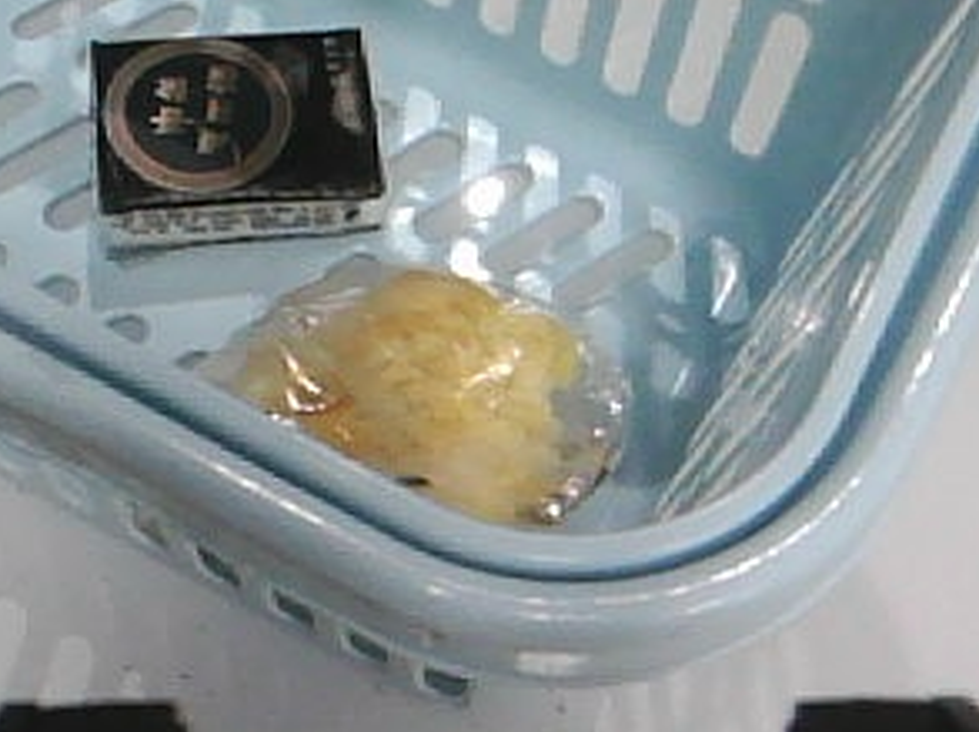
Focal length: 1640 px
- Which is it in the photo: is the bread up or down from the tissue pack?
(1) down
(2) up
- (1) down
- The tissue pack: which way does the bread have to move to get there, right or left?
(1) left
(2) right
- (1) left
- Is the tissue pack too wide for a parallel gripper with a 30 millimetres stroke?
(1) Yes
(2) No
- (1) Yes
